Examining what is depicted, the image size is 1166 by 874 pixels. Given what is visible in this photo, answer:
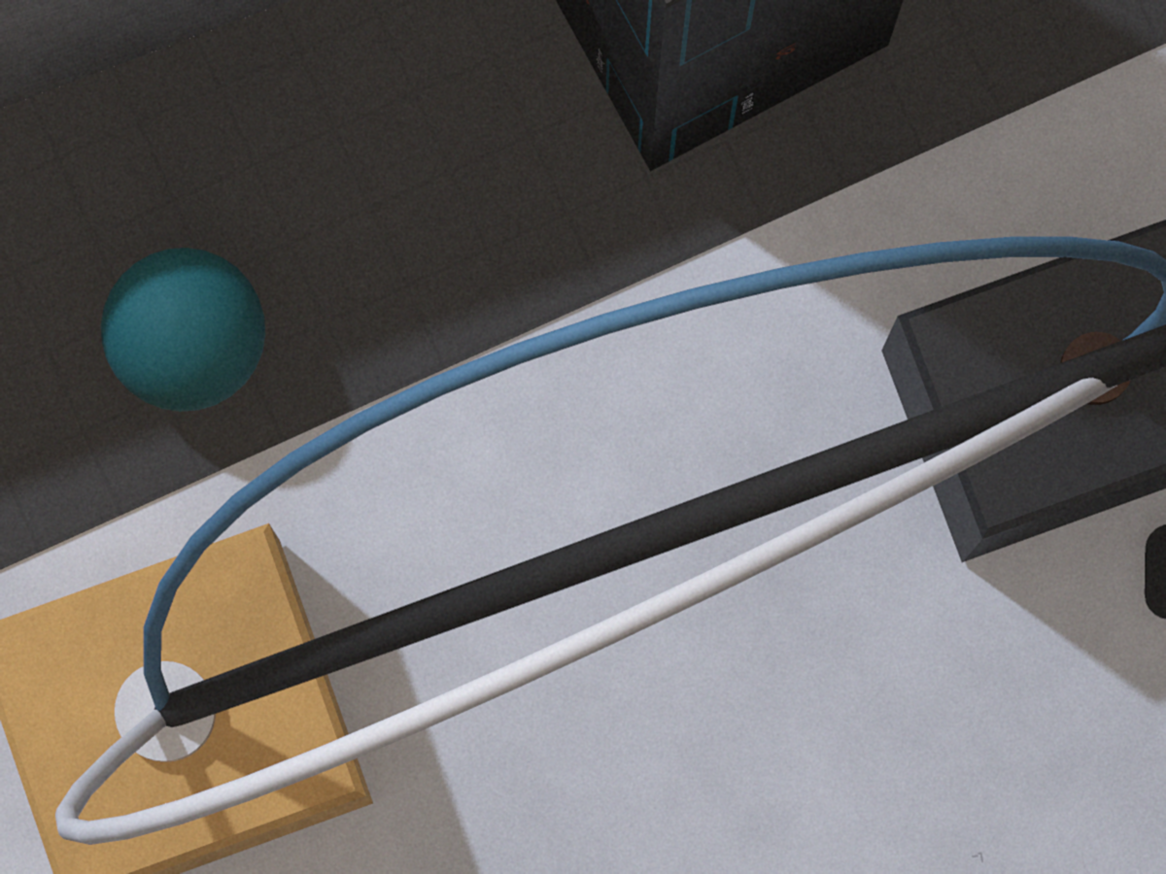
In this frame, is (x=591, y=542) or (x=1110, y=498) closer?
(x=591, y=542)

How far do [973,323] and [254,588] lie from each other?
7.64 inches

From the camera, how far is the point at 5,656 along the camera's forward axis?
1.03m

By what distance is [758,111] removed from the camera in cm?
108.6

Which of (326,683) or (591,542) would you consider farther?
(326,683)

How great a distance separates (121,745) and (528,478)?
0.481 ft

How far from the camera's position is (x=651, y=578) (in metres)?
1.07

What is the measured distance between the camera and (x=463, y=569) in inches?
42.34

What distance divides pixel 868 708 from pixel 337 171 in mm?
202

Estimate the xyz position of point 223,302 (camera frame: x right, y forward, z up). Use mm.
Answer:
(-92, 1045, 35)

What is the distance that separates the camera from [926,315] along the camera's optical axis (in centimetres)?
102.5

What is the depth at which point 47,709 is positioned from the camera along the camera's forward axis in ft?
3.37

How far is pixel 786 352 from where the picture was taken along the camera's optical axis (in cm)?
108.4

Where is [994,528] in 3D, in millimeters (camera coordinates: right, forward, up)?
(103, 1018, -23)

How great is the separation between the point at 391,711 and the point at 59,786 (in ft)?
0.31

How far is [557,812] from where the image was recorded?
1.07 meters
